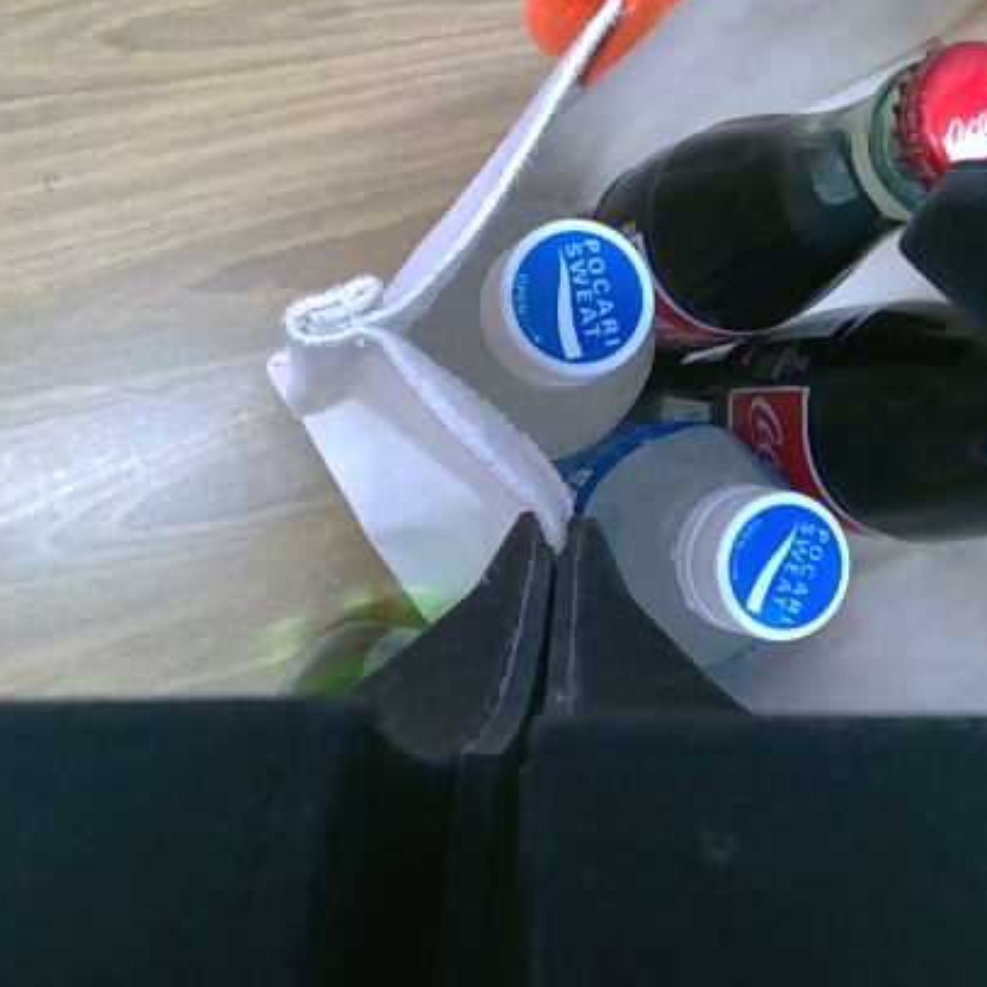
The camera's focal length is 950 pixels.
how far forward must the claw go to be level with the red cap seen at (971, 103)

5.7cm in the pointing direction.

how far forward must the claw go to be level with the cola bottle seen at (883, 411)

5.4cm in the pointing direction.

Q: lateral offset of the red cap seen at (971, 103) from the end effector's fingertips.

6.7cm to the right, roughly.

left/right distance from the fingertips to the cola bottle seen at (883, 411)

It's 6.8cm to the right.

